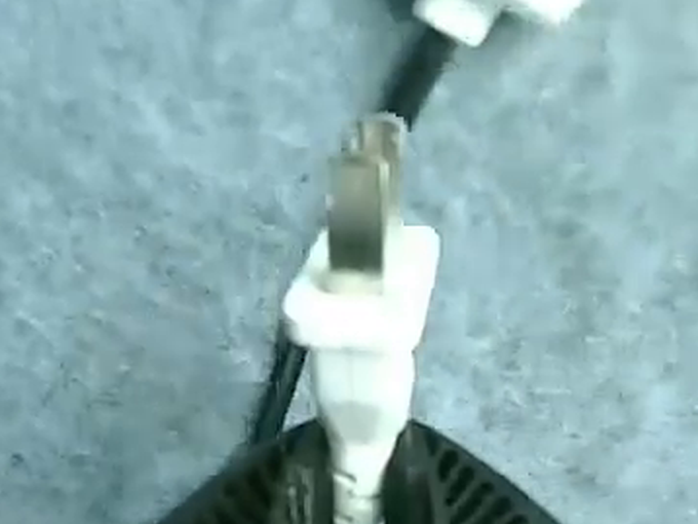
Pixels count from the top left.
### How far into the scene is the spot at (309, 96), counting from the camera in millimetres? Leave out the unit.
146

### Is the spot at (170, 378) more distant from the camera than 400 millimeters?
No

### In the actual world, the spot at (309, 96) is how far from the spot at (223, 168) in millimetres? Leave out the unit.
19

